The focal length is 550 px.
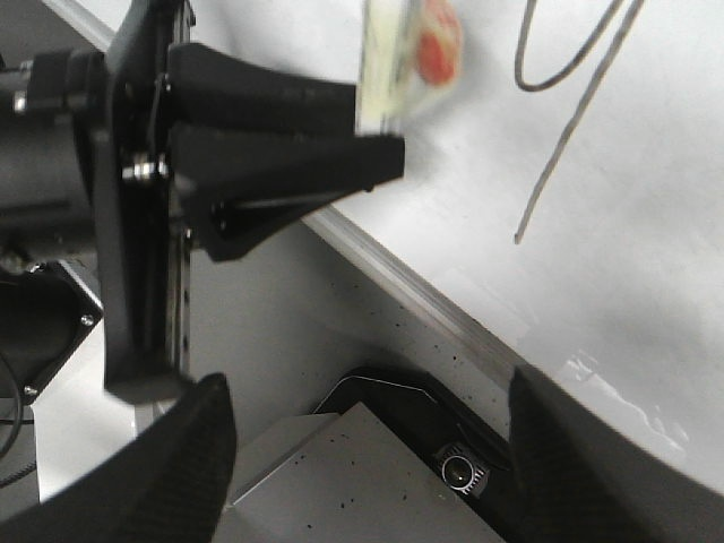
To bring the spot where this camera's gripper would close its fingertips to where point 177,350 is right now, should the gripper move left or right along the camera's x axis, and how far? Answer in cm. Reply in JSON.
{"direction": "left", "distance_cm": 5.2}

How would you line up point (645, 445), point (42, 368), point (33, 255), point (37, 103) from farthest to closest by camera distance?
point (42, 368), point (645, 445), point (33, 255), point (37, 103)

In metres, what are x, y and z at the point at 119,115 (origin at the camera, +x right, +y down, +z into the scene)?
(-0.067, -0.039, 0.151)

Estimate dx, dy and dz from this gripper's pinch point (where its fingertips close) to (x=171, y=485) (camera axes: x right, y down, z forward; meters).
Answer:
(-0.029, 0.001, -0.036)

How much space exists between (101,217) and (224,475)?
0.078 m

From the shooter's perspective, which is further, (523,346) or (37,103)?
(523,346)

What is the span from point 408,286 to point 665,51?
0.468ft

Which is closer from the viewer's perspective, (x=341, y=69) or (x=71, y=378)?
(x=341, y=69)

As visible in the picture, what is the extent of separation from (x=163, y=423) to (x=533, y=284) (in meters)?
0.154

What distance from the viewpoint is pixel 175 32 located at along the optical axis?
189 millimetres

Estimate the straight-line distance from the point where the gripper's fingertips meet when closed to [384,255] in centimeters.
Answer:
14.9

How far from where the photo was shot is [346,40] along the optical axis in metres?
0.215

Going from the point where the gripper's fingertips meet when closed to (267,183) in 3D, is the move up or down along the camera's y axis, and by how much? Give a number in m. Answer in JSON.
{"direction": "up", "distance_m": 0.055}

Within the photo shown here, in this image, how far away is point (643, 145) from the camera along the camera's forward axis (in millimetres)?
160

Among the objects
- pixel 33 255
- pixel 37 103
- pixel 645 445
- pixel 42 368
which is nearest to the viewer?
pixel 37 103

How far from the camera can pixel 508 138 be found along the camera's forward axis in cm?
18.8

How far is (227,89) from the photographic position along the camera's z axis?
0.562ft

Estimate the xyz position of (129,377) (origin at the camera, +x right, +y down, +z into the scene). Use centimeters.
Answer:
(-5.9, 2.9, 14.0)

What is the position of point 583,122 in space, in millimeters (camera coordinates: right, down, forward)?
(65, -41, 168)

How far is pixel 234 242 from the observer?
179mm

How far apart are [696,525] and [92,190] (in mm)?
148

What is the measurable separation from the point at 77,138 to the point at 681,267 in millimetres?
176

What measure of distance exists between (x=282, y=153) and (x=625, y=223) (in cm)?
10.8

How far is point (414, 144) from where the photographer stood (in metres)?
0.217

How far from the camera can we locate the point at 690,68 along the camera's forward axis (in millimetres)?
143

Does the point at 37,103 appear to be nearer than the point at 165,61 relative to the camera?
Yes

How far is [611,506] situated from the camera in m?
0.067
